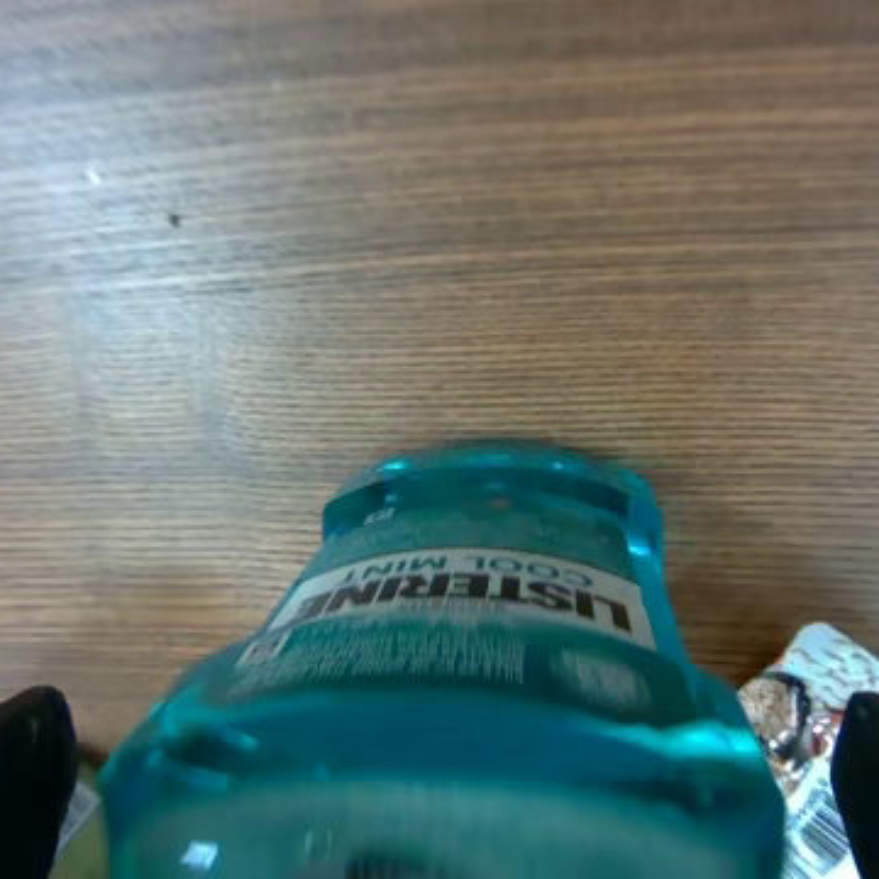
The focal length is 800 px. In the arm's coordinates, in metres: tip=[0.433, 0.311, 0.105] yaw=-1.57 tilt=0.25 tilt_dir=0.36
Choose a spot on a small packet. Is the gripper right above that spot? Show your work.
Small packet: pixel (794, 697)
Going straight down, the gripper lands at: (452, 728)
Offset right in the picture ≈ 0.071 m
Offset up in the picture ≈ -0.041 m, ignoring height (the point only appears above the landing spot because of the viewpoint)
Picture right, in the arm's axes = (cos(yaw), sin(yaw)) = (cos(-1.57), sin(-1.57)) = (0.001, -1.000)
Picture up, in the arm's axes = (-sin(yaw), cos(yaw)) = (1.000, 0.001)
Move = offset right × picture right + offset up × picture up = 0.071 × (0.001, -1.000) + (-0.041) × (1.000, 0.001) = (-0.041, -0.071) m
Target = tip + move = (0.433, 0.311) + (-0.041, -0.071) = (0.392, 0.240) m
Length of the move = √((-0.041)² + (-0.071)²) = 0.082 m
Lined up (within 0.02 m)? 0.082 ≥ 0.02, so no
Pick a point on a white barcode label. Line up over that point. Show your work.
White barcode label: pixel (816, 833)
Going straight down, the gripper lands at: (452, 728)
Offset right in the picture ≈ 0.078 m
Offset up in the picture ≈ -0.074 m
Picture right, in the arm's axes = (cos(yaw), sin(yaw)) = (cos(-1.57), sin(-1.57)) = (0.001, -1.000)
Picture up, in the arm's axes = (-sin(yaw), cos(yaw)) = (1.000, 0.001)
Move = offset right × picture right + offset up × picture up = 0.078 × (0.001, -1.000) + (-0.074) × (1.000, 0.001) = (-0.074, -0.078) m
Target = tip + move = (0.433, 0.311) + (-0.074, -0.078) = (0.359, 0.233) m
Length of the move = √((-0.074)² + (-0.078)²) = 0.108 m
Lined up before moving (within 0.02 m)? 0.108 ≥ 0.02, so no
